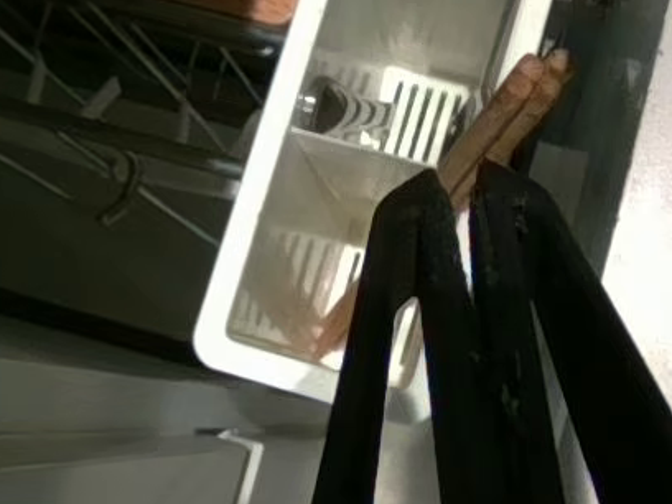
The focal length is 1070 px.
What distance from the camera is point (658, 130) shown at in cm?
13.0

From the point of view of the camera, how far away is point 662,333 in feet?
0.416

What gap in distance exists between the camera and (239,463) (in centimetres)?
47.6

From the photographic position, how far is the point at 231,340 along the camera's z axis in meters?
0.333

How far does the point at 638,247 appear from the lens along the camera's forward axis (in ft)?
0.423

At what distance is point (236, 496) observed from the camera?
481 millimetres
